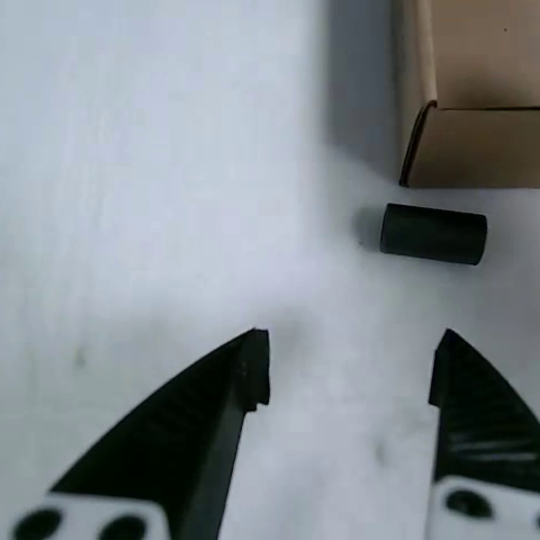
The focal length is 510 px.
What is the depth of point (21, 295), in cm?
19.0
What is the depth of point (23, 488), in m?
0.17
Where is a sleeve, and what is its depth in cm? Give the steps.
Position in the image: (433, 233)
Edges: (382, 227), (484, 241)
Size in pixels = sqrt((484 - 382)^2 + (241 - 227)^2) = 103 px
Physical size ≈ 3.5 cm
Distance = focal length * physical size / size in pixels = 510 * 3.5 / 103 = 17.3 cm
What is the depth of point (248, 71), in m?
0.22
